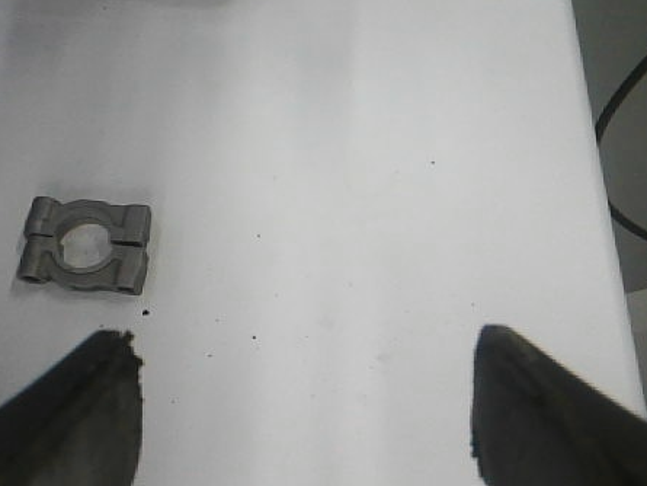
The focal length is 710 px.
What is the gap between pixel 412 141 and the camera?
354mm

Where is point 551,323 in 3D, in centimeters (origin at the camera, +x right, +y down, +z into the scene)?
(10.0, 3.5, 32.0)

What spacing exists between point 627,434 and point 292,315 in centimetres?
23.7

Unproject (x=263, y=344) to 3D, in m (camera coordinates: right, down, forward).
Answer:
(-0.026, 0.043, 0.308)

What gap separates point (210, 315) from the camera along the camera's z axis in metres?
0.31

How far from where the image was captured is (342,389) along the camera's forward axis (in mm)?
303

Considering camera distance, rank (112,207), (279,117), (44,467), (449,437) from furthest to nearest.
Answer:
(279,117) > (112,207) > (449,437) > (44,467)

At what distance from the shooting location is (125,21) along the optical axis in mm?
373

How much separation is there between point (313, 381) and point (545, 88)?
0.643ft

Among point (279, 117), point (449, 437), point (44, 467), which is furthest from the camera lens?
point (279, 117)

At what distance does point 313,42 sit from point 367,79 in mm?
36

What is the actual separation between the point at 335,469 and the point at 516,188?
0.515 feet

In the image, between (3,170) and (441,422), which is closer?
(441,422)

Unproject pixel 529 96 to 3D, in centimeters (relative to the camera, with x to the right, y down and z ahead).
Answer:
(10.6, -7.5, 37.0)

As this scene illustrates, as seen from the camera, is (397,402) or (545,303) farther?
(545,303)

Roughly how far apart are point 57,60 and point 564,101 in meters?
0.26

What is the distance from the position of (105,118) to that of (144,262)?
0.08 meters

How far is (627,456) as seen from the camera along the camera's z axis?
0.08 metres

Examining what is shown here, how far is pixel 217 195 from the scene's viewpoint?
0.34 meters

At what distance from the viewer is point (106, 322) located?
307mm

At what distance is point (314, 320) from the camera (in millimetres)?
314

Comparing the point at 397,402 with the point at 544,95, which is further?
the point at 544,95

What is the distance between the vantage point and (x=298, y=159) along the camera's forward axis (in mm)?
346
